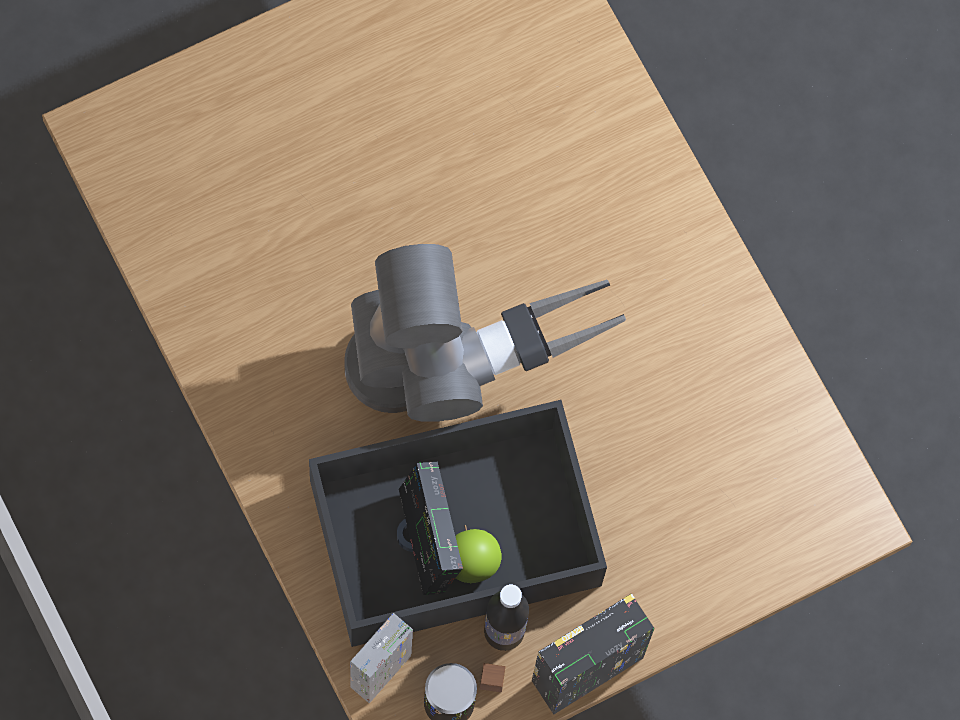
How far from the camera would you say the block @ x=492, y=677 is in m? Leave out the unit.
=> 4.98
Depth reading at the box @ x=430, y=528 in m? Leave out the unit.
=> 4.97
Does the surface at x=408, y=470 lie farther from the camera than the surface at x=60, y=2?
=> No.
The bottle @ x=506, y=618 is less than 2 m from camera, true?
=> No.
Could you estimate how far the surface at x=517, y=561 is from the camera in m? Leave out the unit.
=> 5.07
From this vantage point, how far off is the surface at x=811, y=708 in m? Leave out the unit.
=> 5.73
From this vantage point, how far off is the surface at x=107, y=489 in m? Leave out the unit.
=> 5.80
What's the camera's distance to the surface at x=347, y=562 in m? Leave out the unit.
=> 5.06
